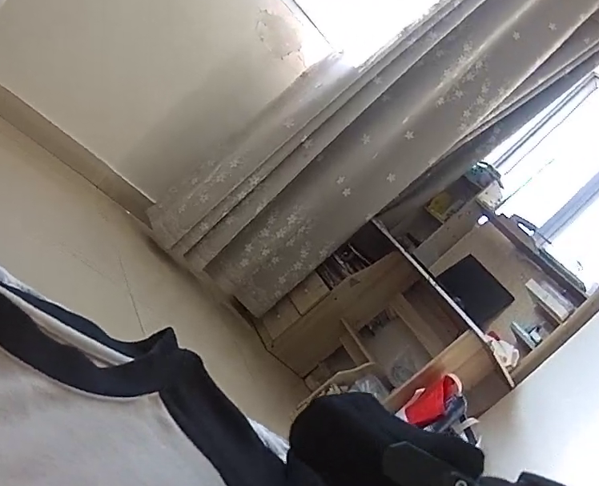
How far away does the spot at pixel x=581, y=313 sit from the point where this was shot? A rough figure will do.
2.1 m
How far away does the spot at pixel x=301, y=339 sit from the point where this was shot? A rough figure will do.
2.5 m
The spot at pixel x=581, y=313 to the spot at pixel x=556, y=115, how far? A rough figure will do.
1.2 m
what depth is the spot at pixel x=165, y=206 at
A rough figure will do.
2.2 m
